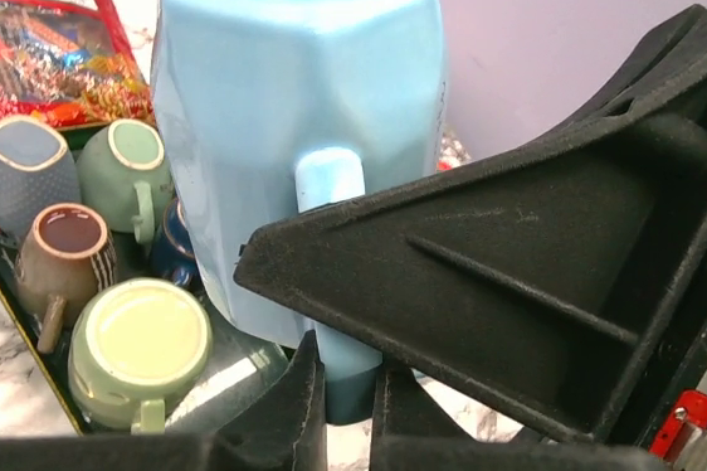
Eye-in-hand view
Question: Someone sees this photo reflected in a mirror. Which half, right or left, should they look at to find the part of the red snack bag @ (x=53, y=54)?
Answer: right

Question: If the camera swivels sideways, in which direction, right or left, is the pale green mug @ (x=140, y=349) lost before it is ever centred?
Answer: right

